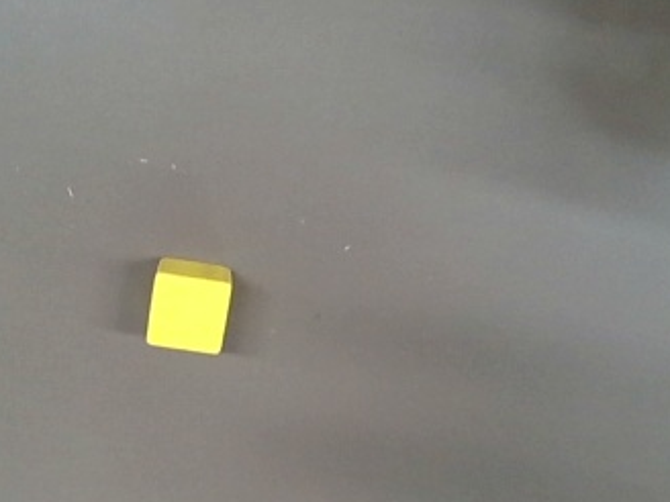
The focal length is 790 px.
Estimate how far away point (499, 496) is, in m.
0.613
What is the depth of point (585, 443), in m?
0.601
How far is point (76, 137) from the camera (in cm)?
52.5
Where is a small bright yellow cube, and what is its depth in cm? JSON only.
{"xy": [190, 290], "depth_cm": 50.8}
